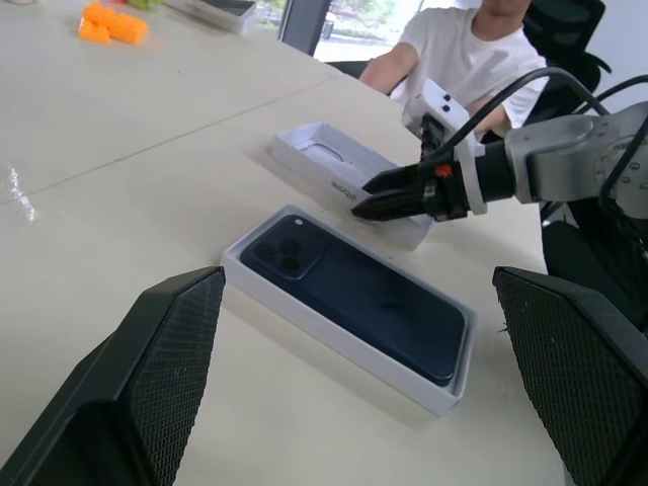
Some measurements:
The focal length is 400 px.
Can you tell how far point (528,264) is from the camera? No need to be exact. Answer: 0.42 metres, roughly.
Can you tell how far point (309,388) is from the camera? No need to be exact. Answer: 0.22 metres, roughly.
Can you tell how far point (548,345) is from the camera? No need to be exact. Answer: 0.08 metres, roughly.
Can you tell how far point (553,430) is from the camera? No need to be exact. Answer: 0.08 metres, roughly.
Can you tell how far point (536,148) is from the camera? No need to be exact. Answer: 0.29 metres, roughly.
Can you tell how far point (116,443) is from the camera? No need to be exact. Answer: 0.06 metres, roughly.
